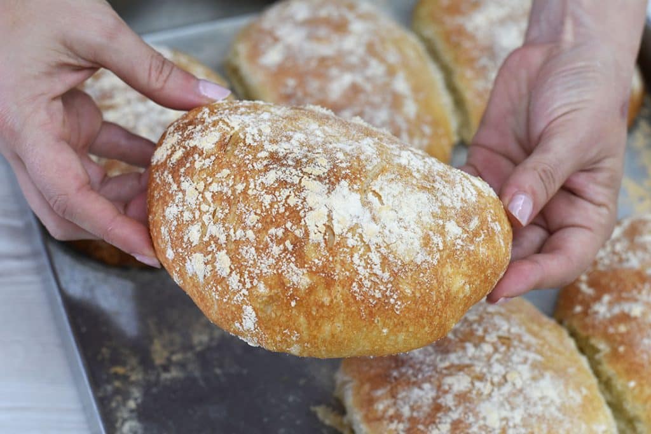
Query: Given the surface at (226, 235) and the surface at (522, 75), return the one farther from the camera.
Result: Of the surface at (226, 235) and the surface at (522, 75), the more remote from the camera is the surface at (522, 75).
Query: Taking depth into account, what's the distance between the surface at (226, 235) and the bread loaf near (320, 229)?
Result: The surface at (226, 235) and the bread loaf near (320, 229) are 4.5 centimetres apart.
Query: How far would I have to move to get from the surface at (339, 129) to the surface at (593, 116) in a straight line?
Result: The estimated distance from the surface at (593, 116) to the surface at (339, 129) is 17.3 centimetres.
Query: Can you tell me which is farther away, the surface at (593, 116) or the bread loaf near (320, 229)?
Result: Of the surface at (593, 116) and the bread loaf near (320, 229), the more remote from the camera is the surface at (593, 116).
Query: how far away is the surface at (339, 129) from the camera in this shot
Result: As far as I can tell, the surface at (339, 129) is 49.7 centimetres from the camera.
